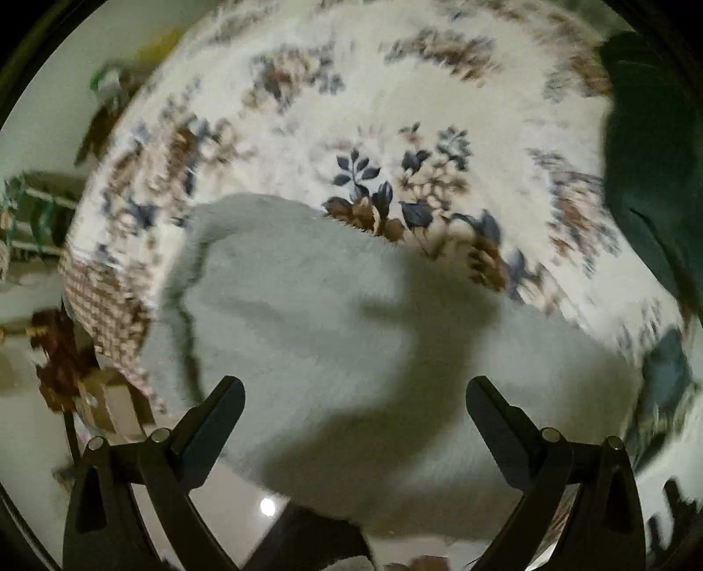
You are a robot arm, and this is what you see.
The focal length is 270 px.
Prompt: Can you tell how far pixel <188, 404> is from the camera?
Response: 287mm

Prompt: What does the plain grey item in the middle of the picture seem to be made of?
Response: It seems to be made of a soft, fuzzy fabric, like a towel.

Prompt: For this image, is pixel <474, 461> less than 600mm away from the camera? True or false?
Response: True

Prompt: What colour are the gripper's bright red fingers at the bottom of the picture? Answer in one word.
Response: Black

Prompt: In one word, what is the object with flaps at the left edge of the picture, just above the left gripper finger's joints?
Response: Box

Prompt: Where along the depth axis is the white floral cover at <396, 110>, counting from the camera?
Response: 328mm

